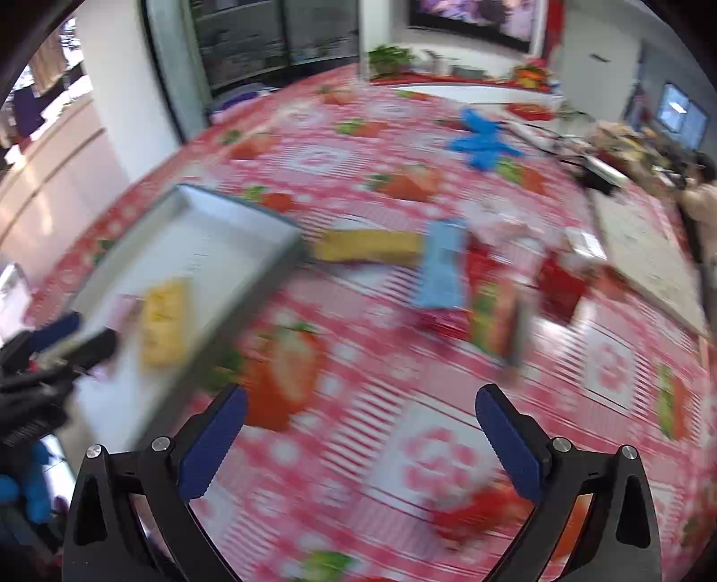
(1) At what distance from the camera does the blue packet at [441, 264] appear? Use a full sentence.
Solution: Looking through the camera, the blue packet at [441, 264] is about 19.1 cm away.
(2) what is distance of the strawberry tablecloth at [430, 452] to the camera
Use a full sentence.
Solution: In camera coordinates, the strawberry tablecloth at [430, 452] has a depth of 14.8 cm.
(3) For the log: distance between the spot at pixel [390, 172] and the tray at [197, 224]? Use a full sentence.
Solution: As the crow flies, the spot at pixel [390, 172] to the tray at [197, 224] is 22.9 cm.
(4) What's the length of the vector from the blue packet at [441, 264] to the yellow packet at [369, 246]? Use a full sentence.
Solution: distance from the blue packet at [441, 264] to the yellow packet at [369, 246] is roughly 5.8 cm
(5) i need the depth for the yellow packet at [369, 246]
Use a full sentence.
Solution: Along the camera's viewing axis, the yellow packet at [369, 246] is 21.3 cm out.
(6) camera to the tray at [197, 224] distance pls
Use a full sentence.
Solution: The tray at [197, 224] lies at roughly 25.8 cm from the camera.
(7) The spot at pixel [529, 130] vs the spot at pixel [293, 436]: is the first one farther from the camera?
Solution: yes
